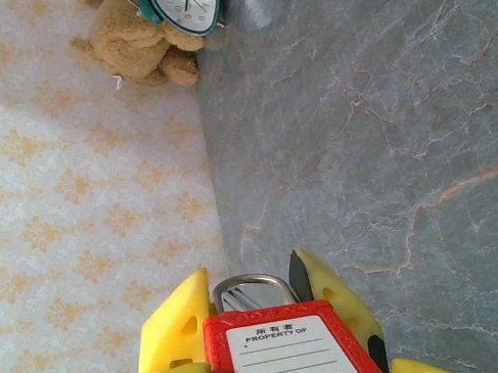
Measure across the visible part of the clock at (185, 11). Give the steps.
Real size ≈ 8.7 cm
Edges: (141, 11), (218, 11)
Apparent size = 218 - 141 = 77 px
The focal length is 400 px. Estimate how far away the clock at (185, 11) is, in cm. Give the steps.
Distance = focal length * real size / apparent size = 400 * 8.7 / 77 = 45.2 cm
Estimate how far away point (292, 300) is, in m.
0.137
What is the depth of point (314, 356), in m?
0.093
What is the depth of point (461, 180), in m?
0.223
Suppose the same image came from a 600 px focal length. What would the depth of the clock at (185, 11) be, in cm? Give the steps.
Distance = focal length * real size / apparent size = 600 * 8.7 / 77 = 67.8 cm
